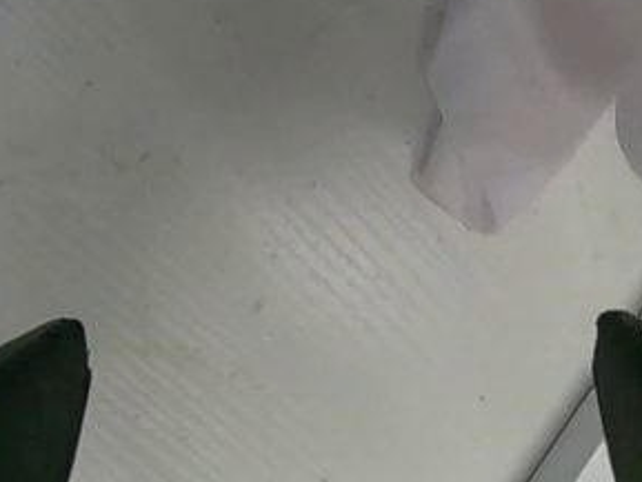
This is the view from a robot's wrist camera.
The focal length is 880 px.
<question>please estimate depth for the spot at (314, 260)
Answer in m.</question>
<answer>About 0.244 metres.</answer>
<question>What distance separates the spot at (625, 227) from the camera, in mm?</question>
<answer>Depth: 281 millimetres.</answer>
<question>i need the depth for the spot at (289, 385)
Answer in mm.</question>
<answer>Roughly 247 millimetres.</answer>
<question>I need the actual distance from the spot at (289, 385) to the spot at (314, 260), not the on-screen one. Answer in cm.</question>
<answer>Straight line: 3.6 centimetres.</answer>
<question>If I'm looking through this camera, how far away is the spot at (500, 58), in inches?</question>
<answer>Close to 9.5 inches.</answer>
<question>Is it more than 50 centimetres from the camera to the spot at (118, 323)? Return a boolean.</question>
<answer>False</answer>
